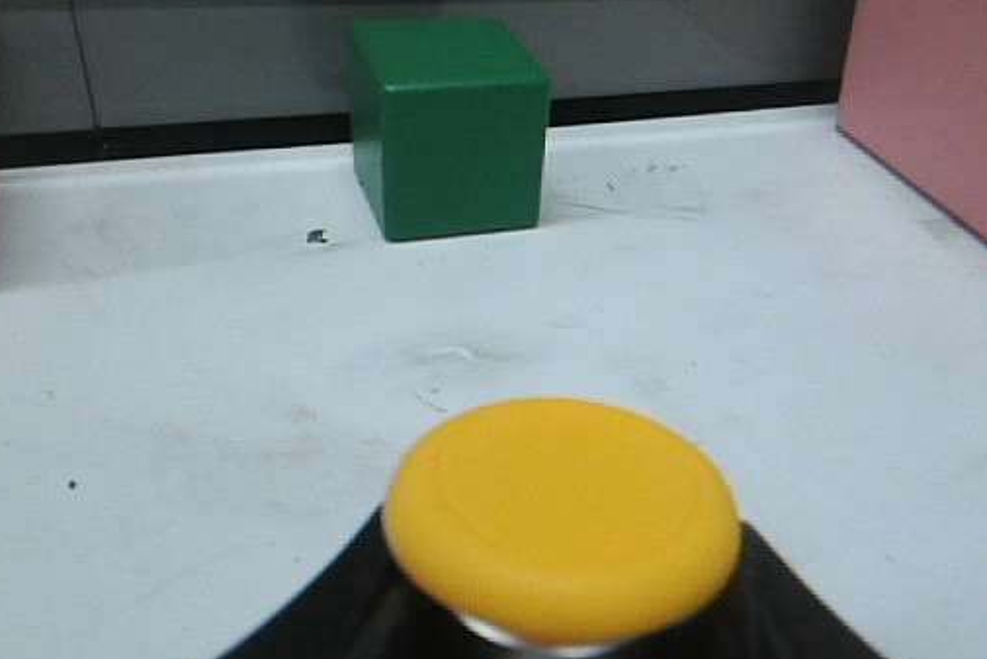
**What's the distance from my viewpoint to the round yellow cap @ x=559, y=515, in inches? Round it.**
4 inches

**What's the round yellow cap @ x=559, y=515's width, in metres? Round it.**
0.04 metres

